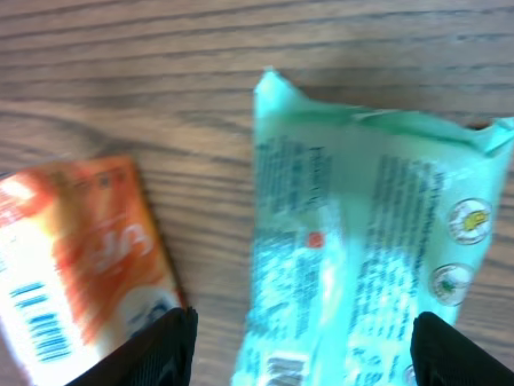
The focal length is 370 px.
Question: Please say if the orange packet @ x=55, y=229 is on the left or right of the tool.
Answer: left

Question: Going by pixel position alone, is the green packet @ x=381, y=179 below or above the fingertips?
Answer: above

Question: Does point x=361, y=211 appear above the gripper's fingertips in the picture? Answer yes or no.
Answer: yes

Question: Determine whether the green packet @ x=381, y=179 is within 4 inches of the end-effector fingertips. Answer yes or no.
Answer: yes

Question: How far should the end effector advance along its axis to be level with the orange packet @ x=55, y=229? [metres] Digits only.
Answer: 0.020

